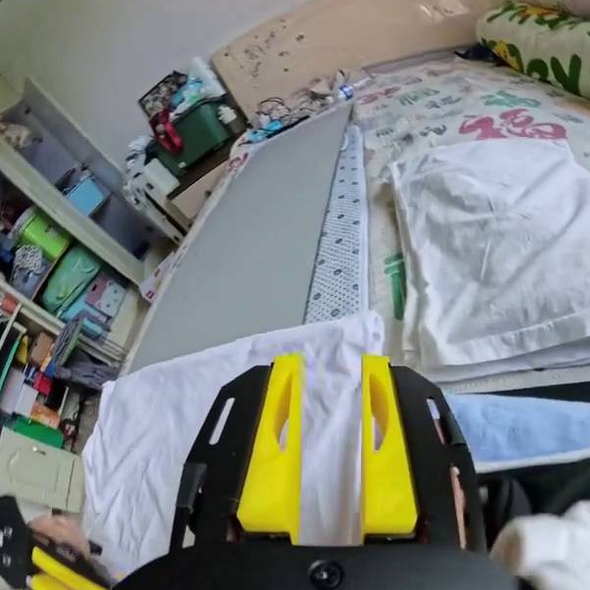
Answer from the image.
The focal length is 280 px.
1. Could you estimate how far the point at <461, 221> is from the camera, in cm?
about 31.2 cm
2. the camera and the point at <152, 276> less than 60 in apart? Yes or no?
no
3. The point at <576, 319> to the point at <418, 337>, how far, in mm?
about 156 mm
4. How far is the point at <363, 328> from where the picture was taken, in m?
about 0.307 m
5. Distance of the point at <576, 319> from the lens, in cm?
about 15.3 cm
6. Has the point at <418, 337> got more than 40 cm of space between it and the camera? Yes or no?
no
